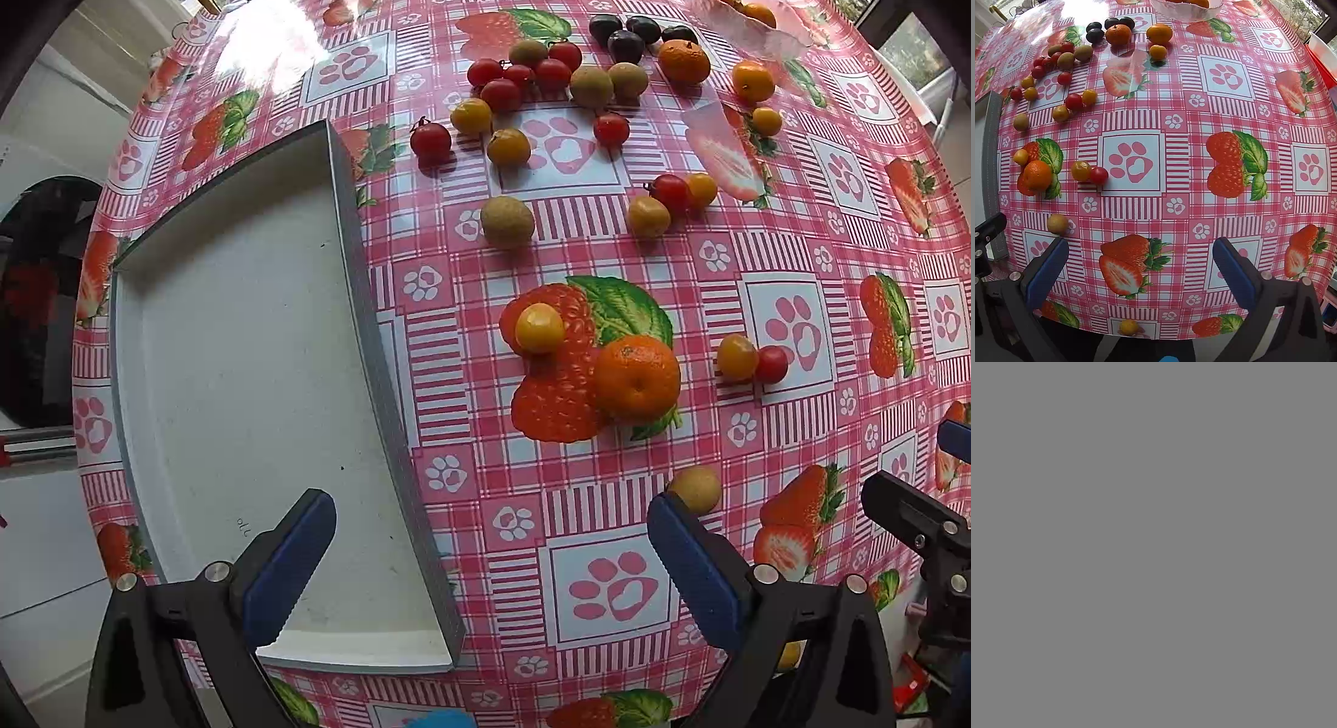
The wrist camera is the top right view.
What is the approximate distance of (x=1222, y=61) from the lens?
0.192m

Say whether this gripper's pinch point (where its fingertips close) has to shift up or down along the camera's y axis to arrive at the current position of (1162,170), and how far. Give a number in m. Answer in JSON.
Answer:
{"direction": "up", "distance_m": 0.055}

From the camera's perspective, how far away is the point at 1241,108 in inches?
7.44

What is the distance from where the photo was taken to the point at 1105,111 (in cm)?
19.1

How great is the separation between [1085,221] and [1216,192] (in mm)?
156

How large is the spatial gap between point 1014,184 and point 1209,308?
1.088 ft

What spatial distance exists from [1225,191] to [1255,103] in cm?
13.2

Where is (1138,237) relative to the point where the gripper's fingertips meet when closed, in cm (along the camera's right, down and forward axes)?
(-0.9, 2.1, 5.6)

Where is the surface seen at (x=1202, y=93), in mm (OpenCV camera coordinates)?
(59, -110, 190)

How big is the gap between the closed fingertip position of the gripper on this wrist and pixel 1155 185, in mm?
71

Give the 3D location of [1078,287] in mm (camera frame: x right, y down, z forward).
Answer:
(-103, 146, 183)

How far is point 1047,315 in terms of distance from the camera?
0.178 metres

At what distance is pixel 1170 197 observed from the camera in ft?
0.611

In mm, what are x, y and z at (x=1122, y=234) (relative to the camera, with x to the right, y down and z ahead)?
(-37, 61, 184)

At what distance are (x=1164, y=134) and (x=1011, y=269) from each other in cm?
32.5

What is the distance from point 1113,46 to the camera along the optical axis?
0.195 meters

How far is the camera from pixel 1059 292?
0.597ft

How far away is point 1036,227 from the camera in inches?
7.37

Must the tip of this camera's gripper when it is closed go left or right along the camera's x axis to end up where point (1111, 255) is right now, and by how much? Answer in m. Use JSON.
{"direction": "left", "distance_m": 0.041}

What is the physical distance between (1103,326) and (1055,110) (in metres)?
0.314

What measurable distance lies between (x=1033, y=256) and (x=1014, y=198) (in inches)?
3.65

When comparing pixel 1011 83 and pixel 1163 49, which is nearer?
pixel 1163 49

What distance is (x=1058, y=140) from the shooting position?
0.627 ft
